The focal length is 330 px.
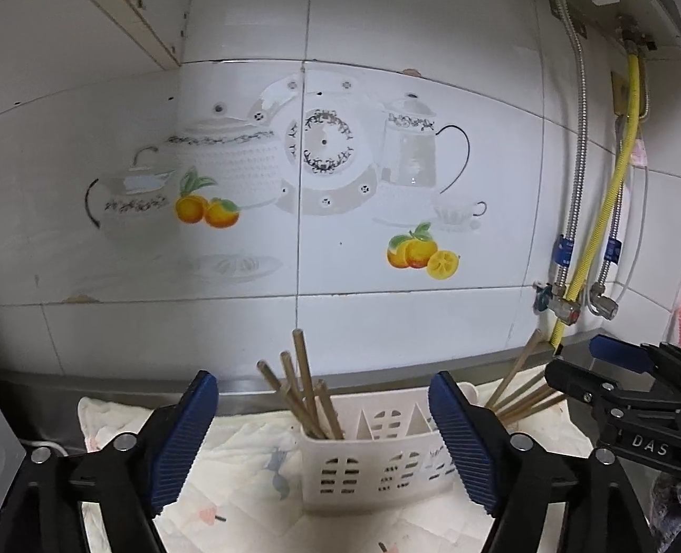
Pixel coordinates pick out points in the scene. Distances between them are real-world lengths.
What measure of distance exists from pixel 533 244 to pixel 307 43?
0.393 m

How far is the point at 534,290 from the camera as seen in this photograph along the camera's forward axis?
44.7 centimetres

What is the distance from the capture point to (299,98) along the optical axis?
28.6 cm

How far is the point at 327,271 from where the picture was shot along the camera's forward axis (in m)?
0.354

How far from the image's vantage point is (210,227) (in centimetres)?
30.7

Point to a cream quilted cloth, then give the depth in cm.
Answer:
(294, 544), 26.0 cm

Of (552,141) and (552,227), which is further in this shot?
(552,227)

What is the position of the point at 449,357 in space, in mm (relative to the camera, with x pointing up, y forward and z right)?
(-116, 443, 159)

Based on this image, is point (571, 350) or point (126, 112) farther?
point (571, 350)

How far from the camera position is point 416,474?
295 millimetres

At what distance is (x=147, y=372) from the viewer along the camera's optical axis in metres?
0.340

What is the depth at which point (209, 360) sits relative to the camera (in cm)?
35.5

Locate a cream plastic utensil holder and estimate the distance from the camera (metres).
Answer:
[373,455], 0.269 metres

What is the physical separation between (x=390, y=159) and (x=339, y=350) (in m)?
0.230

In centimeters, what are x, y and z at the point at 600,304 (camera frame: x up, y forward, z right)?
(-4.3, 43.5, 45.9)

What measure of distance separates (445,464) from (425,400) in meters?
0.080

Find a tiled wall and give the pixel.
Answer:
[309, 170]

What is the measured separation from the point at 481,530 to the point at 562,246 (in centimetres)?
40.0

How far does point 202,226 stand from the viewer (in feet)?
0.999

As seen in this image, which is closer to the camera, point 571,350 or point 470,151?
point 470,151
